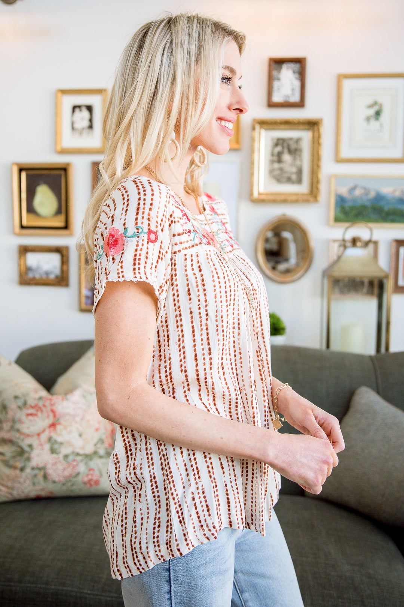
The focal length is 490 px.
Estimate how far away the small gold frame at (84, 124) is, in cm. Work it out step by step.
Opposite edges: (81, 89), (81, 153)
Physical span ≈ 31.0 cm
Apparent span = 153 - 89 = 64 px
Depth = focal length · physical span / apparent span = 490 · 31.0 / 64 = 237.3 cm
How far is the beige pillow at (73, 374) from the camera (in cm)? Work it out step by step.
Opposite edges: (50, 392), (94, 349)
Physical span ≈ 23.8 cm
Apparent span = √((94 - 50)² + (392 - 349)²) = 62 px
Depth = focal length · physical span / apparent span = 490 · 23.8 / 62 = 188.1 cm
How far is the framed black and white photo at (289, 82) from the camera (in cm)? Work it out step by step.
Opposite edges: (286, 57), (286, 106)
Physical span ≈ 22.5 cm
Apparent span = 106 - 57 = 49 px
Depth = focal length · physical span / apparent span = 490 · 22.5 / 49 = 225.0 cm
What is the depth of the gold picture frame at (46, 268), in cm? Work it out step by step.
Opposite edges: (18, 266), (68, 266)
Physical span ≈ 24.9 cm
Apparent span = 68 - 18 = 50 px
Depth = focal length · physical span / apparent span = 490 · 24.9 / 50 = 244.0 cm
